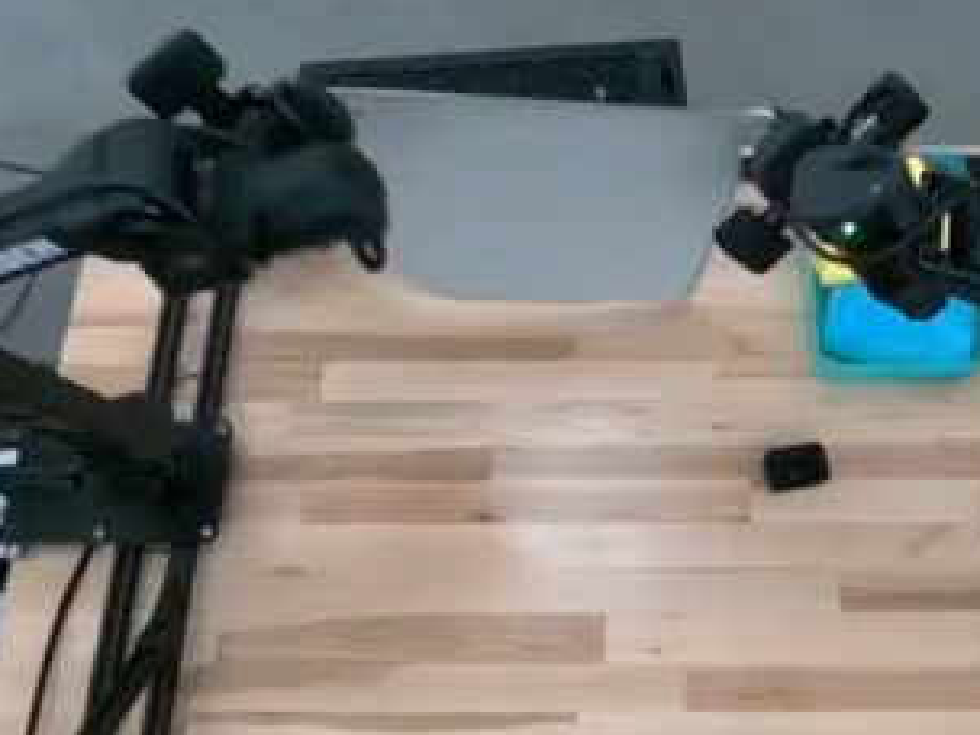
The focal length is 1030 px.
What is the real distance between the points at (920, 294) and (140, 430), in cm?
66.0
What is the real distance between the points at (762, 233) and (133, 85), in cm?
45.7
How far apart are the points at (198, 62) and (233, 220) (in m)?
0.143
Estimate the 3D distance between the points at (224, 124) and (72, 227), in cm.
15.4
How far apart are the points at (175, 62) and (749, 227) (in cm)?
42.2
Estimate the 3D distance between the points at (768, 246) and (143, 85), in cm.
46.3
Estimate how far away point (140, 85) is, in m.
0.675
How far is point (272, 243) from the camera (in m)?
0.627
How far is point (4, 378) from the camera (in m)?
0.760
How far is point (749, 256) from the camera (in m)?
0.809
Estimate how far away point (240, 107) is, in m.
0.717
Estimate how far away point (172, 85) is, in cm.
67.7
